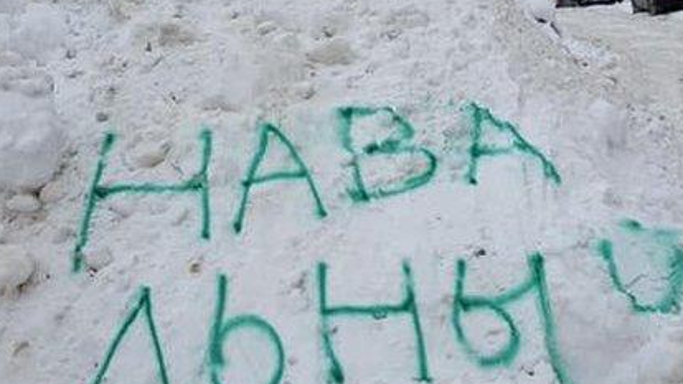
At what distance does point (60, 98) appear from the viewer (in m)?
4.11

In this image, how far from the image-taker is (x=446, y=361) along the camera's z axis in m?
3.15

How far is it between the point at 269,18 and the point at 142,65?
57 centimetres

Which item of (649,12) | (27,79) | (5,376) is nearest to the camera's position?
(5,376)

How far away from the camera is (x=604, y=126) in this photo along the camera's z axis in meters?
4.02

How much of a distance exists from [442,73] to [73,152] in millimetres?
1427

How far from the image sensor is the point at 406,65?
13.7 ft

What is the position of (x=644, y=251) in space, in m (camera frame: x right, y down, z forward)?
(0.99, 0.19, 3.51)

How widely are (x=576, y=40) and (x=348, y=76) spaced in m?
11.5

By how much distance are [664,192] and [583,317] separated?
83 cm

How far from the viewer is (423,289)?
3.34 meters

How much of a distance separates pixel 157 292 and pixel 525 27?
2.21m

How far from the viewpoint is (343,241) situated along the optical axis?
3515 mm

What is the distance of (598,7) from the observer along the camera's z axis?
27.3 meters

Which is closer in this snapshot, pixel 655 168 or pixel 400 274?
pixel 400 274

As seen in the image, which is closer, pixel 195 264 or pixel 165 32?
pixel 195 264

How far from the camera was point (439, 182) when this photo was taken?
369 centimetres

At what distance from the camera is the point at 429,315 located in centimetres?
327

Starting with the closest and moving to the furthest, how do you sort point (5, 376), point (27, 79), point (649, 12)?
point (5, 376)
point (27, 79)
point (649, 12)

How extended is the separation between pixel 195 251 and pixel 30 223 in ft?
2.00

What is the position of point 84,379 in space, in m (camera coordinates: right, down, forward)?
(-0.78, 0.57, 3.29)

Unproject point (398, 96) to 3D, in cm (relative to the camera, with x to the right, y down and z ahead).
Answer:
(22, -36, 403)

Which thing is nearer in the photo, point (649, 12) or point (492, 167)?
point (492, 167)
